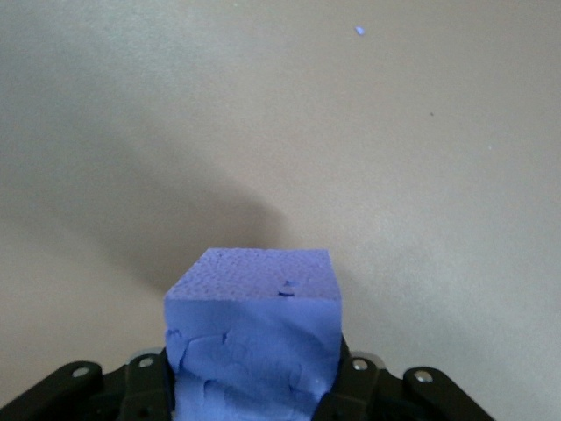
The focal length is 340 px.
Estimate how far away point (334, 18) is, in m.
0.195
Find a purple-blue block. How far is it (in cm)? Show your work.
Location: (254, 315)
Opposite edges: (166, 334), (341, 334)
Size in the image = 341 - 166 = 175 px
Physical size: about 5.8 cm
Depth = focal length * physical size / size in the image = 340 * 5.8 / 175 = 11.3 cm
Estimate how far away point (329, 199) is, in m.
0.212
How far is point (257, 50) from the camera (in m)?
0.195
